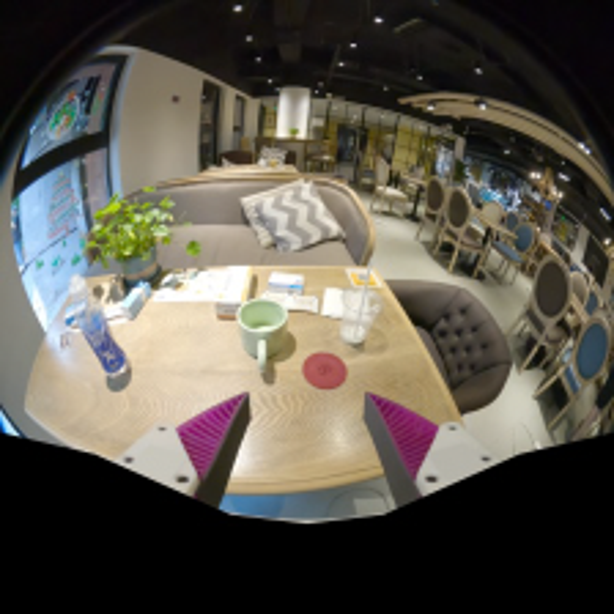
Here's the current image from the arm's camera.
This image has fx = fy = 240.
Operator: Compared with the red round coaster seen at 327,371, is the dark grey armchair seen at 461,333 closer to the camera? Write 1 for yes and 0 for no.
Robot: 0
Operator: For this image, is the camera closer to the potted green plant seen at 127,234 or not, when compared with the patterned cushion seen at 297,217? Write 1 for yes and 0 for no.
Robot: 1
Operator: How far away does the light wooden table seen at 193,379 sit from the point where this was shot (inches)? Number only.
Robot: 16.4
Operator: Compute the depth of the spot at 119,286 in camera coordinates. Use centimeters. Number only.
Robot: 56.0
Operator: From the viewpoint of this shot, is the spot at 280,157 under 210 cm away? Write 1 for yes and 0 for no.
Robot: 0
